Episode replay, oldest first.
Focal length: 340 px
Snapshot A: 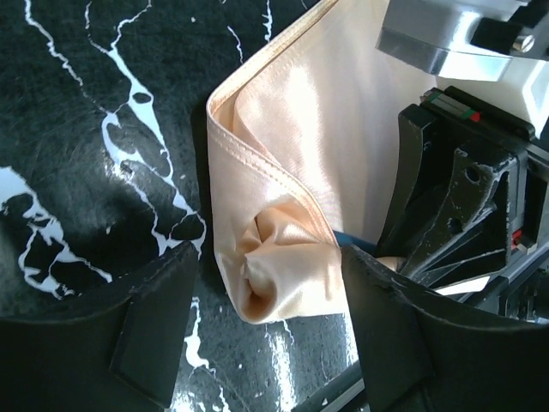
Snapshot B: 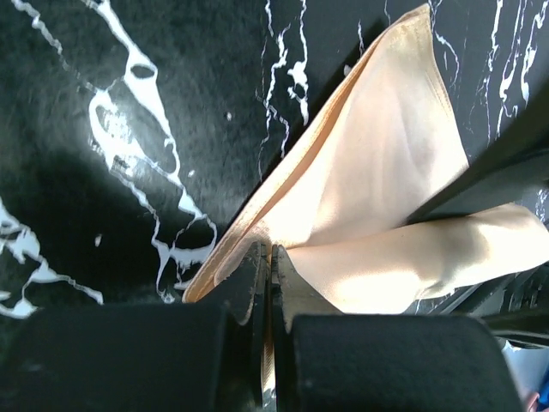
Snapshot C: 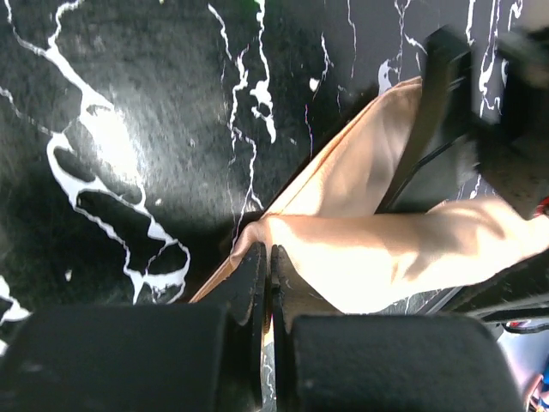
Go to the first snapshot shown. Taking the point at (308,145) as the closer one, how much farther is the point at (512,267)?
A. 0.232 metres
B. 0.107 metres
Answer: A. 0.232 metres
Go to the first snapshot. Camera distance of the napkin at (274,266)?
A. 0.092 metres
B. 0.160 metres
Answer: B. 0.160 metres
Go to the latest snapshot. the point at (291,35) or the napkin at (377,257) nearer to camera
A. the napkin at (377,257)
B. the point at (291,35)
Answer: B. the point at (291,35)
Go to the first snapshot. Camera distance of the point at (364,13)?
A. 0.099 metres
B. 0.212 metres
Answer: B. 0.212 metres
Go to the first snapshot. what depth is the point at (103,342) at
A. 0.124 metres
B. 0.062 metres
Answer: B. 0.062 metres
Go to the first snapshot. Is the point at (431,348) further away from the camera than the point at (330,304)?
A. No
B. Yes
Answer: A. No
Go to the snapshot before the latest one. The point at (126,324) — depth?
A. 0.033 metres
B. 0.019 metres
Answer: A. 0.033 metres
